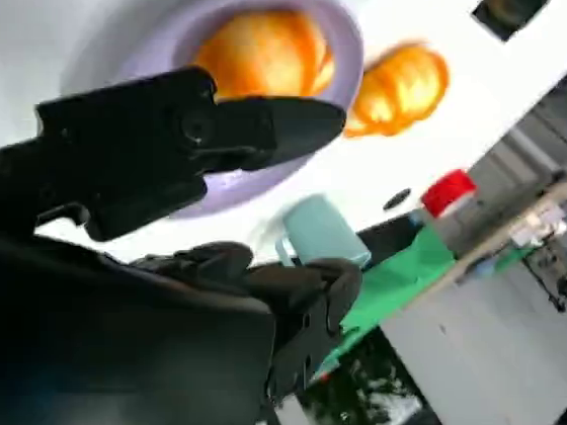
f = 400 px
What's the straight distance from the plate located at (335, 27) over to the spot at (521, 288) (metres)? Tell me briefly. It comes to 3.01 meters.
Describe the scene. A black gripper reaches over a white surface with a purple dish holding an orange, bread-like item, and a similar item sits beside the dish. A pale blue-green mug is near the gripper, with a red object and a green surface further off. The background is blurry and cluttered.
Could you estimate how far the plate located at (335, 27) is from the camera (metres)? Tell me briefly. It's roughly 0.25 meters from the lens.
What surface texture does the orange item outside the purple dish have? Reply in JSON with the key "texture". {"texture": "ridged"}
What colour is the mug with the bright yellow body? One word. Teal
